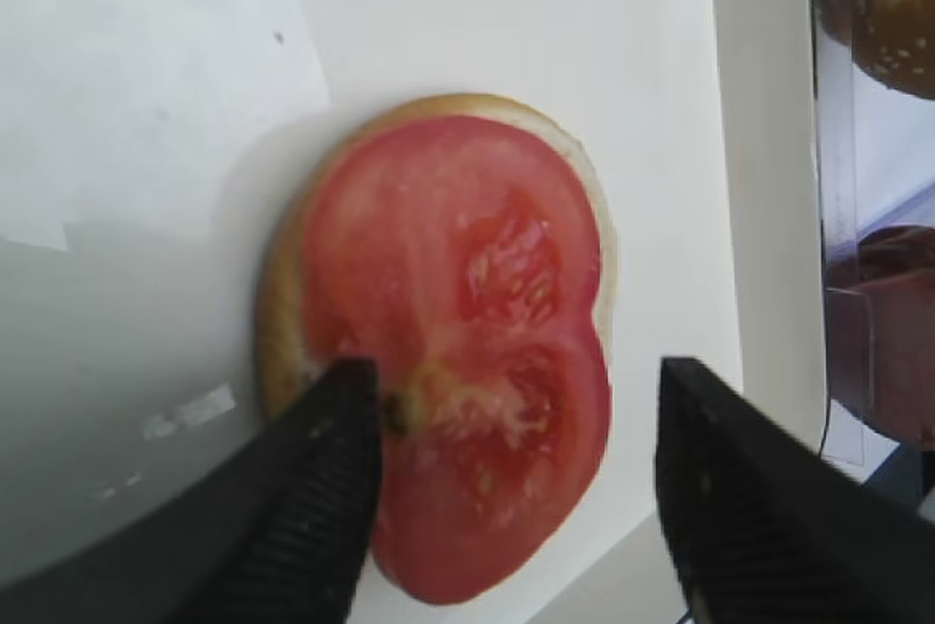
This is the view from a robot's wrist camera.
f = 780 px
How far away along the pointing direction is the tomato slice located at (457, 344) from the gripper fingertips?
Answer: 2.0 cm
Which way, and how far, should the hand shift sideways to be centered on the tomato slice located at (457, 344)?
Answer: left by 1.1 cm
